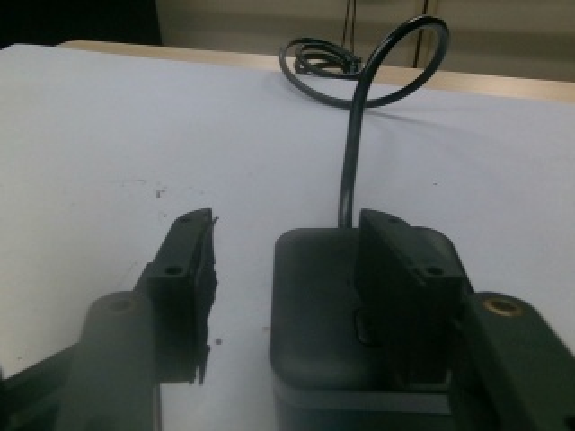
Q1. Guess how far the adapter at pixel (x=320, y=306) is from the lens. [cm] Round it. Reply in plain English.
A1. From the lens, the adapter at pixel (x=320, y=306) is about 11 cm away.

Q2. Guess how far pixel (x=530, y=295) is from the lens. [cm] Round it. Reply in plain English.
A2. From the lens, pixel (x=530, y=295) is about 19 cm away.

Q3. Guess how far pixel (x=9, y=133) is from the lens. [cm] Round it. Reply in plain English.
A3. From the lens, pixel (x=9, y=133) is about 33 cm away.

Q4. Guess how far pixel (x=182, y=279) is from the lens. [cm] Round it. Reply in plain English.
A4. From the lens, pixel (x=182, y=279) is about 7 cm away.

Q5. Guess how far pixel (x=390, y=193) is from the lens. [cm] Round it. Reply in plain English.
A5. From the lens, pixel (x=390, y=193) is about 25 cm away.

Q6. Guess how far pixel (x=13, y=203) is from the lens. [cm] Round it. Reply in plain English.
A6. From the lens, pixel (x=13, y=203) is about 25 cm away.

